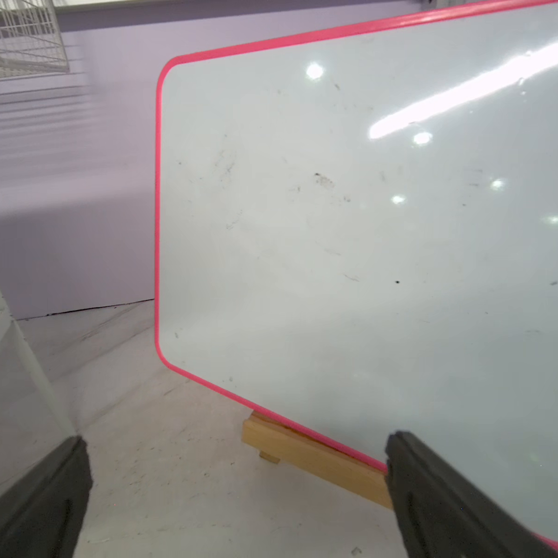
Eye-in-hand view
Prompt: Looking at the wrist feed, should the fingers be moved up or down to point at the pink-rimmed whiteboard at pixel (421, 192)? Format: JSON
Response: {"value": "up"}

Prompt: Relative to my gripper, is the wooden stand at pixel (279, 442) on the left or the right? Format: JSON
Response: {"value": "right"}

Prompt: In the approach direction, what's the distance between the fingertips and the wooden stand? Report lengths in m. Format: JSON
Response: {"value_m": 0.108}

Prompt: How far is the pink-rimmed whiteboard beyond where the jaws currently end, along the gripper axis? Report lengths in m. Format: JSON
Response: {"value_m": 0.128}

